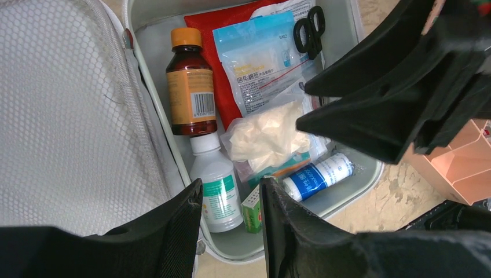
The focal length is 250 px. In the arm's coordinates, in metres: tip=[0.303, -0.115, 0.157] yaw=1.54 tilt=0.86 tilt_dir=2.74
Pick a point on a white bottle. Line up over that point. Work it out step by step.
White bottle: pixel (212, 169)
Spot straight below the gripper: (198, 161)
Error right in the picture ≈ 0.012 m
Error up in the picture ≈ -0.007 m
Picture right, in the arm's axes = (cos(yaw), sin(yaw)) = (cos(1.54), sin(1.54)) = (0.031, 1.000)
Picture up, in the arm's axes = (-sin(yaw), cos(yaw)) = (-1.000, 0.031)
Move = error right * picture right + error up * picture up = 0.012 * (0.031, 1.000) + (-0.007) * (-1.000, 0.031) = (0.007, 0.012) m
Target = tip + move = (0.303, -0.115) + (0.007, 0.012) = (0.310, -0.103) m
Length of the move = sqrt(0.007^2 + 0.012^2) = 0.014 m
Lined up before the move (within 0.02 m)? 0.014 < 0.02, so yes
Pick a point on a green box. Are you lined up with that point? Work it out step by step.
Green box: pixel (251, 205)
Spot straight below the gripper: (198, 161)
Error right in the picture ≈ 0.049 m
Error up in the picture ≈ -0.044 m
Picture right, in the arm's axes = (cos(yaw), sin(yaw)) = (cos(1.54), sin(1.54)) = (0.031, 1.000)
Picture up, in the arm's axes = (-sin(yaw), cos(yaw)) = (-1.000, 0.031)
Move = error right * picture right + error up * picture up = 0.049 * (0.031, 1.000) + (-0.044) * (-1.000, 0.031) = (0.046, 0.048) m
Target = tip + move = (0.303, -0.115) + (0.046, 0.048) = (0.349, -0.067) m
Length of the move = sqrt(0.046^2 + 0.048^2) = 0.066 m
Lined up (within 0.02 m)? 0.066 >= 0.02, so no
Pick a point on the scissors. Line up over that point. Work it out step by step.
Scissors: pixel (311, 48)
Spot straight below the gripper: (198, 161)
Error right in the picture ≈ 0.123 m
Error up in the picture ≈ 0.123 m
Picture right, in the arm's axes = (cos(yaw), sin(yaw)) = (cos(1.54), sin(1.54)) = (0.031, 1.000)
Picture up, in the arm's axes = (-sin(yaw), cos(yaw)) = (-1.000, 0.031)
Move = error right * picture right + error up * picture up = 0.123 * (0.031, 1.000) + 0.123 * (-1.000, 0.031) = (-0.119, 0.127) m
Target = tip + move = (0.303, -0.115) + (-0.119, 0.127) = (0.184, 0.012) m
Length of the move = sqrt((-0.119)^2 + 0.127^2) = 0.174 m
Lined up before the move (within 0.02 m)? 0.174 >= 0.02, so no
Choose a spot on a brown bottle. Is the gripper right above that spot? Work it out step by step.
Brown bottle: pixel (188, 70)
Spot straight below the gripper: (198, 161)
Error right in the picture ≈ -0.012 m
Error up in the picture ≈ 0.085 m
Picture right, in the arm's axes = (cos(yaw), sin(yaw)) = (cos(1.54), sin(1.54)) = (0.031, 1.000)
Picture up, in the arm's axes = (-sin(yaw), cos(yaw)) = (-1.000, 0.031)
Move = error right * picture right + error up * picture up = -0.012 * (0.031, 1.000) + 0.085 * (-1.000, 0.031) = (-0.085, -0.009) m
Target = tip + move = (0.303, -0.115) + (-0.085, -0.009) = (0.218, -0.124) m
Length of the move = sqrt((-0.085)^2 + (-0.009)^2) = 0.085 m
Lined up (within 0.02 m)? 0.085 >= 0.02, so no
